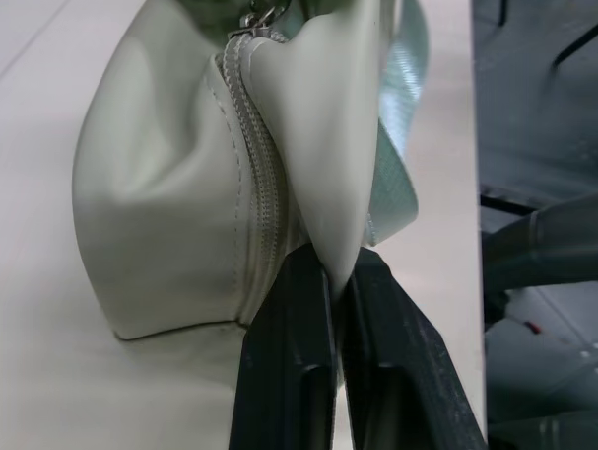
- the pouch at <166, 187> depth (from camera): 9.2 centimeters.
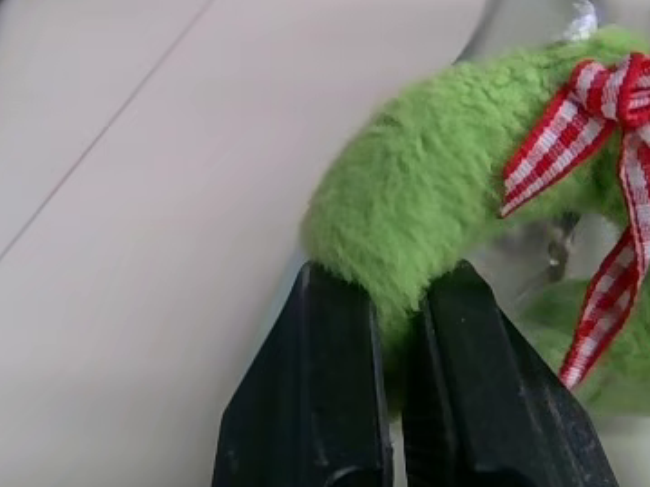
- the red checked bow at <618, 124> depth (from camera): 8.3 centimeters.
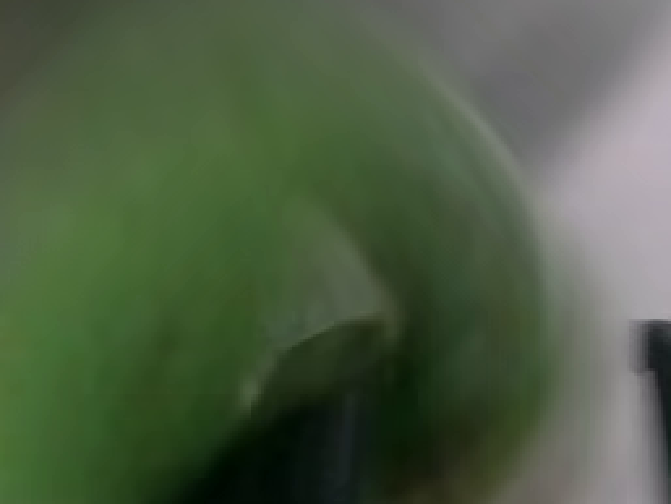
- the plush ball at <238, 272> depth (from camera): 8.6 centimeters.
